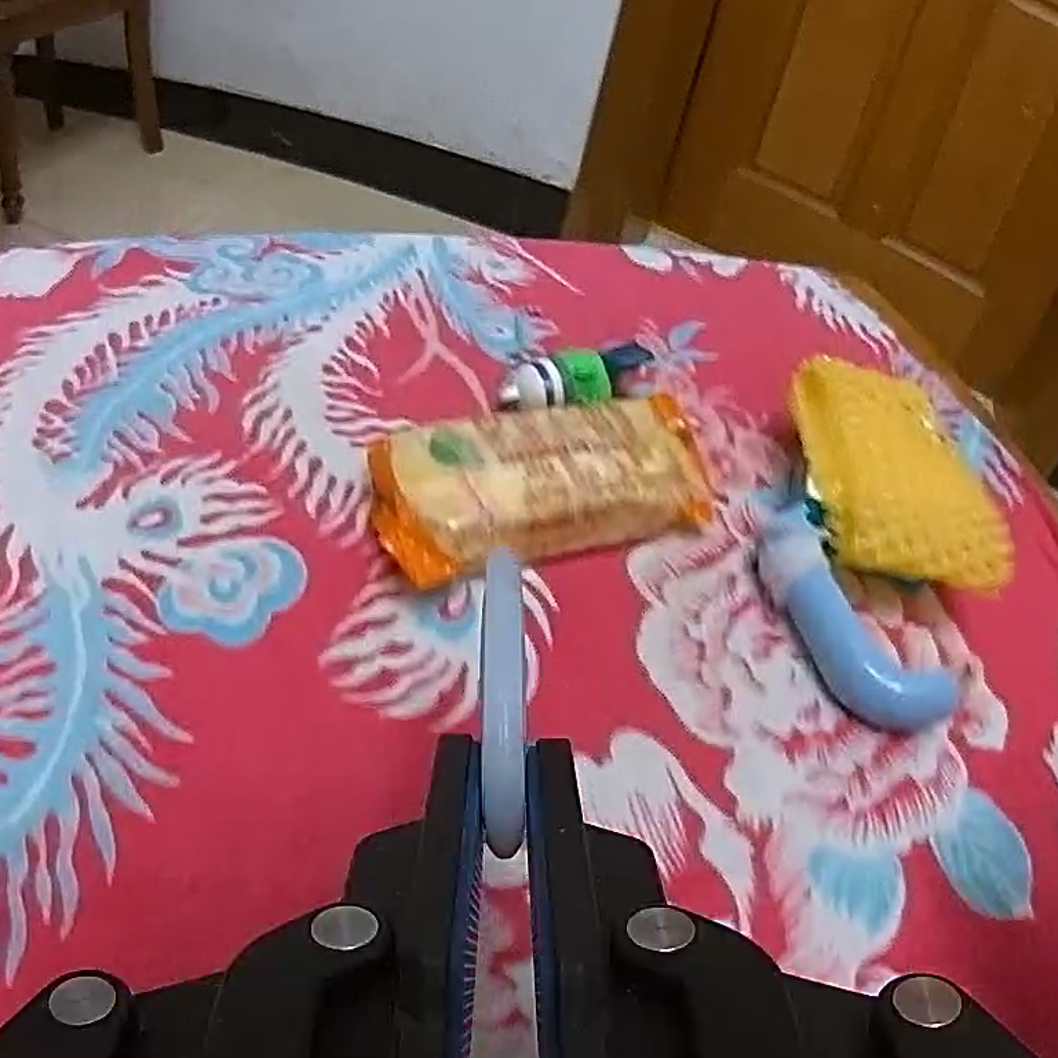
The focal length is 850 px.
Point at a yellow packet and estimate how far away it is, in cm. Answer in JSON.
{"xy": [565, 477], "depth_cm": 22.2}
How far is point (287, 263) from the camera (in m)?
0.31
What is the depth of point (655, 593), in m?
0.23
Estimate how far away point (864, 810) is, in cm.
19.2
